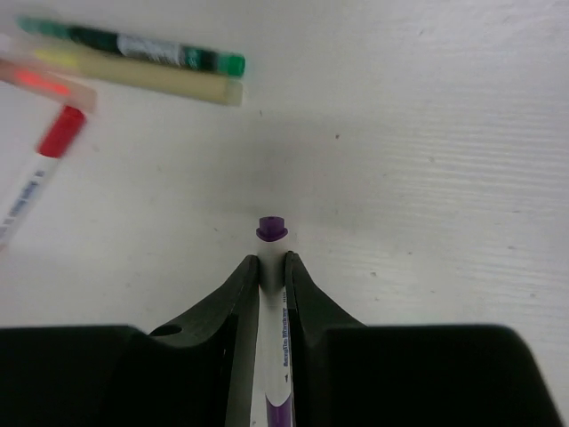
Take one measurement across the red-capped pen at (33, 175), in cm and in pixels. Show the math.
Physical span ≈ 1.4 cm
Edges: (23, 169), (45, 183)
Span in pixels = √((45 − 23)² + (183 − 169)²) = 26 px
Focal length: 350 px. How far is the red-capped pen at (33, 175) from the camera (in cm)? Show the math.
Depth = focal length × physical span / span in pixels = 350 × 1.4 / 26 = 18.8 cm
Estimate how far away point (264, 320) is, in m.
0.152
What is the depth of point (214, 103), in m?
0.170
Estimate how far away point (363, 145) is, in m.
0.163
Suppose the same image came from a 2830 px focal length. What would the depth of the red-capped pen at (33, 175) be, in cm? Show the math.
Depth = focal length × physical span / span in pixels = 2830 × 1.4 / 26 = 152.4 cm
